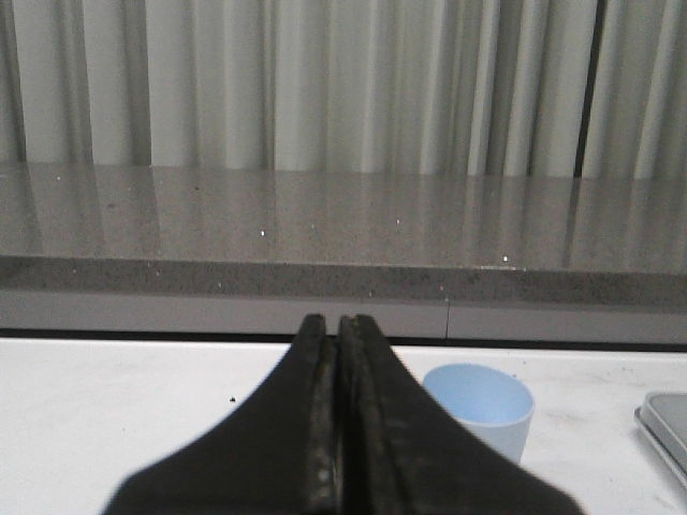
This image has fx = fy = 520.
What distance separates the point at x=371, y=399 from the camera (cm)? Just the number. 8.6
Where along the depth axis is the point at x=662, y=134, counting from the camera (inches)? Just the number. 45.9
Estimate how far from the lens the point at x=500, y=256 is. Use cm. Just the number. 61.1
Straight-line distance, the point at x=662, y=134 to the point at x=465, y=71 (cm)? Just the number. 45.8
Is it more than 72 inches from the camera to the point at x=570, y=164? No.
